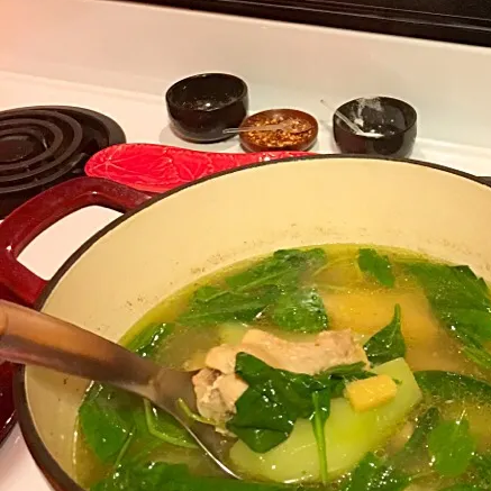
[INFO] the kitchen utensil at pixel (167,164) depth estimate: 90.9 cm
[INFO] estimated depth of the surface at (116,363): 67.0 cm
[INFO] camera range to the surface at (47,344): 62.9 cm
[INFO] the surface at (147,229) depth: 74.4 cm
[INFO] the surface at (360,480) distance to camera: 66.7 cm
